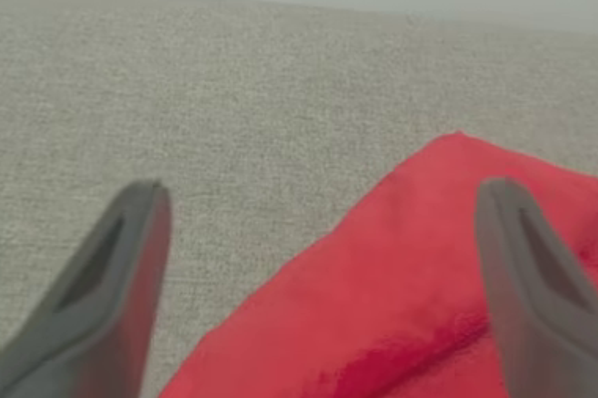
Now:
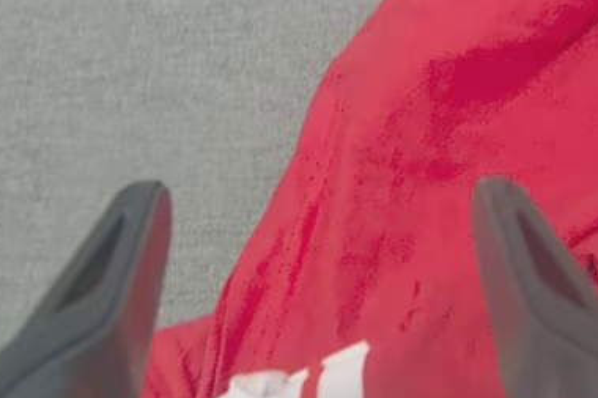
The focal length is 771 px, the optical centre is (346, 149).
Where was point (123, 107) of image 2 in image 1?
out of view
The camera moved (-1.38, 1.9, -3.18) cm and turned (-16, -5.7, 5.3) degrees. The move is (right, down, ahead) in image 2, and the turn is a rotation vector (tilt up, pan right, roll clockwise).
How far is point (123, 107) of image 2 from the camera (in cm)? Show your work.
Match in image 1: out of view, so can't triangulate
Estimated depth ≈ 26.1 cm
